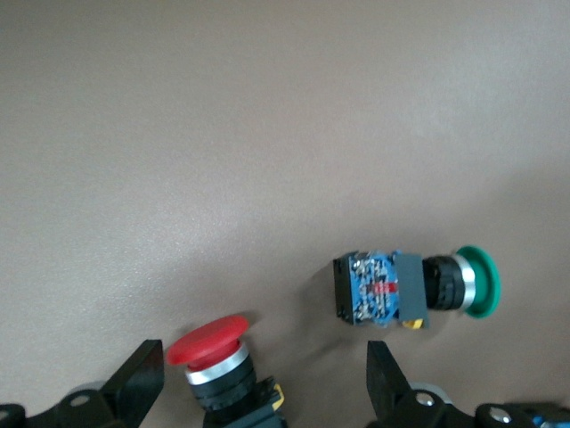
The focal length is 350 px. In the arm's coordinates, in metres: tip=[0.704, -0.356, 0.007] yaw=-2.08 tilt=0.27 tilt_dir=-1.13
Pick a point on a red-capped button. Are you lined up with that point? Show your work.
Red-capped button: at (213, 342)
Spot straight below the gripper: (262, 340)
Error right in the picture: about -0.024 m
Error up in the picture: about 0.006 m
Picture right, in the arm's axes = (cos(yaw), sin(yaw)) = (cos(-2.08), sin(-2.08)) = (-0.487, -0.873)
Picture up, in the arm's axes = (-sin(yaw), cos(yaw)) = (0.873, -0.487)
Move = error right * picture right + error up * picture up = -0.024 * (-0.487, -0.873) + 0.006 * (0.873, -0.487) = (0.017, 0.018) m
Goal = tip + move = (0.704, -0.356) + (0.017, 0.018) = (0.721, -0.338) m
Distance to move = sqrt(0.017^2 + 0.018^2) = 0.025 m
Lined up (within 0.02 m)? 0.025 >= 0.02, so no
